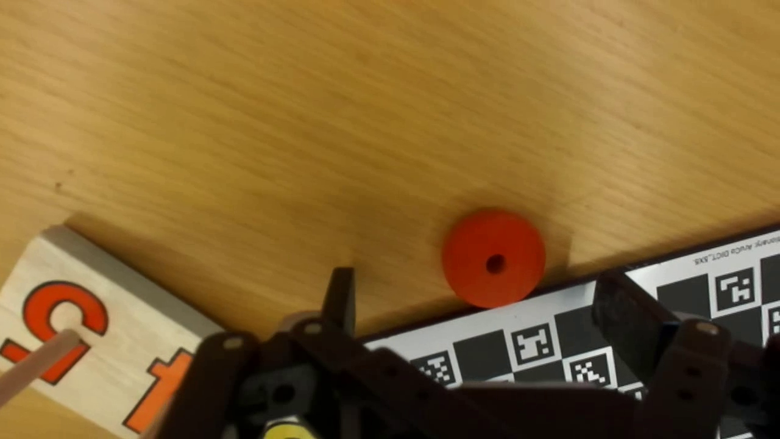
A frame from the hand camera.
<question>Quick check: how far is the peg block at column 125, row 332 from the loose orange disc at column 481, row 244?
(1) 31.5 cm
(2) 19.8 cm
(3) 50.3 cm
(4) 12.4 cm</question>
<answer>(4) 12.4 cm</answer>
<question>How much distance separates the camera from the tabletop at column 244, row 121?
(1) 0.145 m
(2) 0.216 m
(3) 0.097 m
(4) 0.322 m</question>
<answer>(1) 0.145 m</answer>
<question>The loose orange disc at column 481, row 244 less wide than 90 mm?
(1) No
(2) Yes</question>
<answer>(2) Yes</answer>
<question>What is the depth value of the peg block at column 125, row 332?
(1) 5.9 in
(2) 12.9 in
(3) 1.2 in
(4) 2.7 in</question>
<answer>(1) 5.9 in</answer>
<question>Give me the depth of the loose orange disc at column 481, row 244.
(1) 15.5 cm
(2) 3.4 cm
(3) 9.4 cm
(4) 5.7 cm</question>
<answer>(1) 15.5 cm</answer>
